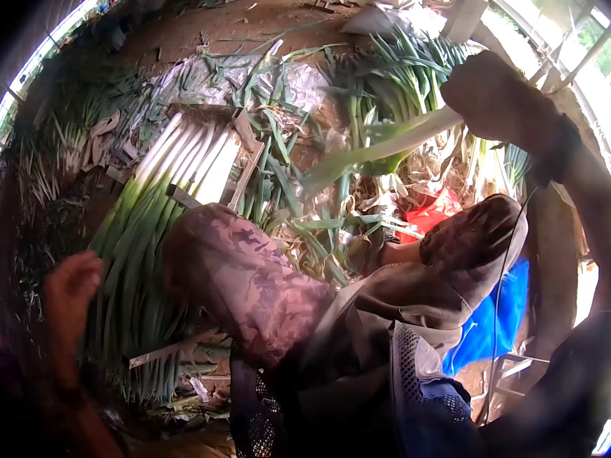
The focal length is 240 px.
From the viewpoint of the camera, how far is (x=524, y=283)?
0.637 m

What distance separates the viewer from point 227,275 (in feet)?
1.142

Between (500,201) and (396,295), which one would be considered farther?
(396,295)

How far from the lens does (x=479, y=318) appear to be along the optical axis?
62.2 cm

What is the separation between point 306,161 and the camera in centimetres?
89.0

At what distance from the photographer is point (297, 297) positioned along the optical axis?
44.9 centimetres

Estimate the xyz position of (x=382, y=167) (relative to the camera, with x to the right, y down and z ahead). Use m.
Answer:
(0.184, -0.150, 0.530)

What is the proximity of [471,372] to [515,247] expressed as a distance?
734mm

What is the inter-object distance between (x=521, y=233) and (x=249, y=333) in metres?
0.543

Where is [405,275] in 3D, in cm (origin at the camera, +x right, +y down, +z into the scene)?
(22.1, 10.2, 47.9)

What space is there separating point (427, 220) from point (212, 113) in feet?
2.562

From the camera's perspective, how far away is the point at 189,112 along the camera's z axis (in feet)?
1.977

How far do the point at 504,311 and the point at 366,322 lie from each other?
712 millimetres

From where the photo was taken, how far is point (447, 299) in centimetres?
38.7

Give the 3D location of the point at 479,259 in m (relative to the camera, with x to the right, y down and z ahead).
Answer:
(0.323, 0.057, 0.349)

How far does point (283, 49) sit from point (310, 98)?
0.530 metres

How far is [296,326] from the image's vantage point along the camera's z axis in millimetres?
404

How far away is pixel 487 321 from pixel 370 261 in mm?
506

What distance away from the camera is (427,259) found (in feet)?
1.753

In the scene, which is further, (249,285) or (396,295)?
(396,295)
